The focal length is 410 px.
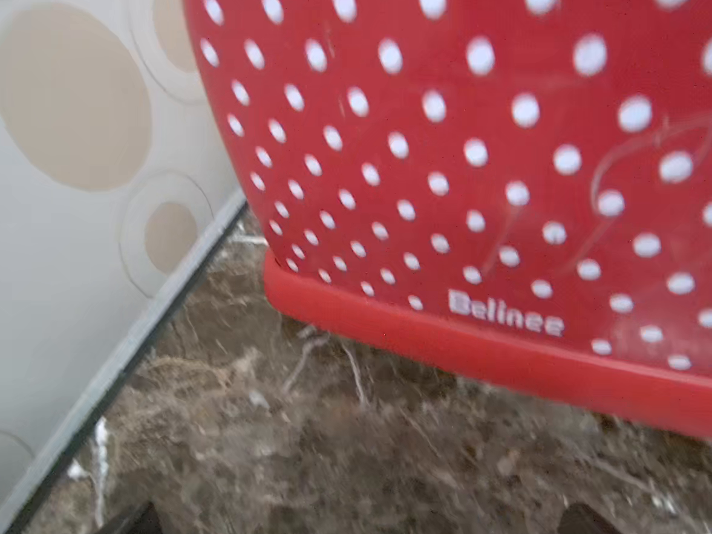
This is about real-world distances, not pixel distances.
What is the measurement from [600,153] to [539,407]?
11.9 cm

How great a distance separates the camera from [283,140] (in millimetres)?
152

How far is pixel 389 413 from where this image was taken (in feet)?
0.639

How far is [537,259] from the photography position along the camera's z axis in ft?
0.441

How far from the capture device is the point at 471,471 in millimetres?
171

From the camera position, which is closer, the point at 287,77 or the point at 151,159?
the point at 287,77

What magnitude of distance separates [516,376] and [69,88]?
306 millimetres

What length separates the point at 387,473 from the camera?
0.580 feet

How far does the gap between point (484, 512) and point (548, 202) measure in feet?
0.389

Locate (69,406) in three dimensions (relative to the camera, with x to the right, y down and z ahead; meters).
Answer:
(-0.202, 0.093, 0.280)

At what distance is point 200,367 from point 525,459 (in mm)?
178

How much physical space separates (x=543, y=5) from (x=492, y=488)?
159 millimetres

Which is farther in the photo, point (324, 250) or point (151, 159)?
point (151, 159)

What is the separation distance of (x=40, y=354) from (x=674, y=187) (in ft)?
1.092

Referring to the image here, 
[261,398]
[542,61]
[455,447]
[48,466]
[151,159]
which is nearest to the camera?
[542,61]

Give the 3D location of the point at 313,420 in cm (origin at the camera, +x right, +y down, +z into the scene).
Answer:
(-2.1, 7.3, 20.0)

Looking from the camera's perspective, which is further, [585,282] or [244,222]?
[244,222]

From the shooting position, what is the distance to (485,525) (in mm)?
157

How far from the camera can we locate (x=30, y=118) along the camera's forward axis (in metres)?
0.245

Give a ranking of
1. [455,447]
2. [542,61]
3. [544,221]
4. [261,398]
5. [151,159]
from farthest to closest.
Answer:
[151,159] > [261,398] > [455,447] > [544,221] > [542,61]

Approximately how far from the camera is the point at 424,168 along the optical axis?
0.131 metres

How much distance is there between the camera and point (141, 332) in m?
0.325

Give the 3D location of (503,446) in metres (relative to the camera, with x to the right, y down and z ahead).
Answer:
(0.065, 0.075, 0.175)
